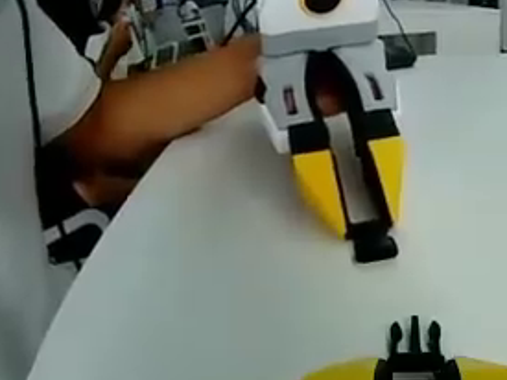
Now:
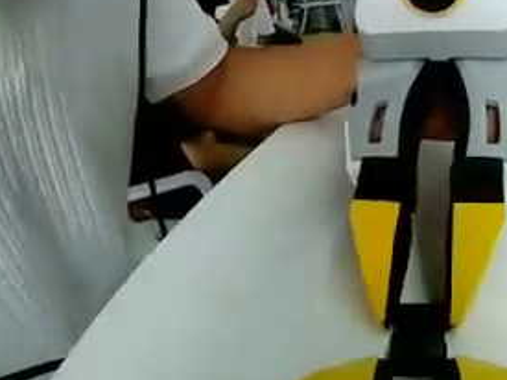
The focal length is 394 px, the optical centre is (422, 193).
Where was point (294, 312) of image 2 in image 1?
[215, 293]
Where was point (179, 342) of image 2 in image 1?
[124, 340]
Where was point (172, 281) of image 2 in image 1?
[104, 293]
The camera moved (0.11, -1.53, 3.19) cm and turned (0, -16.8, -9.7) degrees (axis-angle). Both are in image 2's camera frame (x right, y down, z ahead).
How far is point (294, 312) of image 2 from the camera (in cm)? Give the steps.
Same point in image 1: (215, 293)
Lens distortion: too large to triangulate
Estimated depth ≈ 15.1 cm
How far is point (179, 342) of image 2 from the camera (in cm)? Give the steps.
Same point in image 1: (124, 340)
Lens distortion: too large to triangulate
Estimated depth ≈ 13.1 cm
